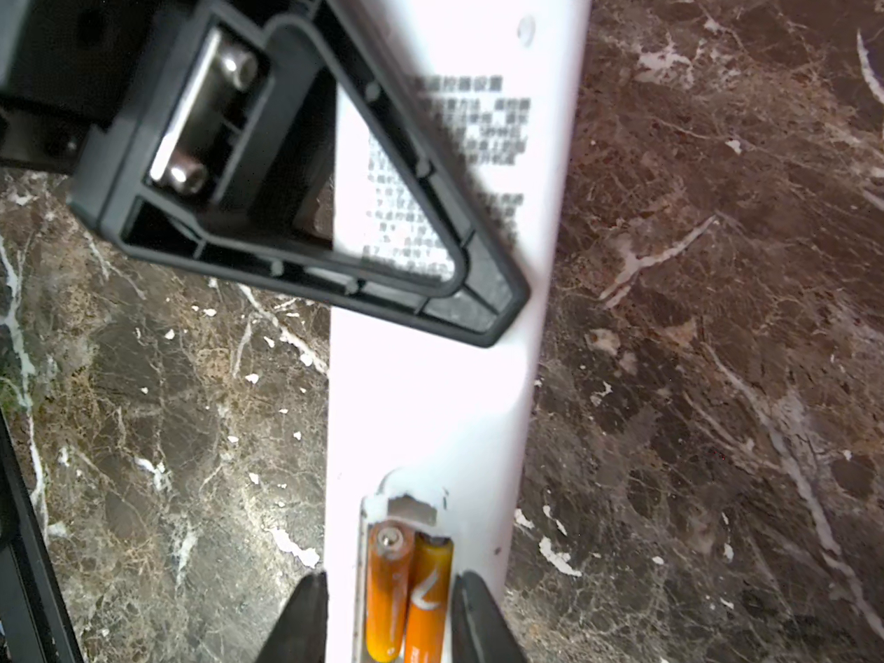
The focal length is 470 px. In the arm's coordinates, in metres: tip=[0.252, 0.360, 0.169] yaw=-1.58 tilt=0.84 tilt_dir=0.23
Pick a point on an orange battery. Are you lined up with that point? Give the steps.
Orange battery: pixel (430, 581)
Going straight down, the gripper lands at: (401, 584)
Error right in the picture ≈ 0.007 m
Error up in the picture ≈ 0.001 m
Picture right, in the arm's axes = (cos(yaw), sin(yaw)) = (cos(-1.58), sin(-1.58)) = (-0.009, -1.000)
Picture up, in the arm's axes = (-sin(yaw), cos(yaw)) = (1.000, -0.009)
Move = error right × picture right + error up × picture up = 0.007 × (-0.009, -1.000) + 0.001 × (1.000, -0.009) = (0.001, -0.007) m
Goal = tip + move = (0.252, 0.360) + (0.001, -0.007) = (0.253, 0.353) m
Distance to move = √(0.001² + (-0.007)²) = 0.007 m
Lined up (within 0.02 m)? 0.007 < 0.02, so yes
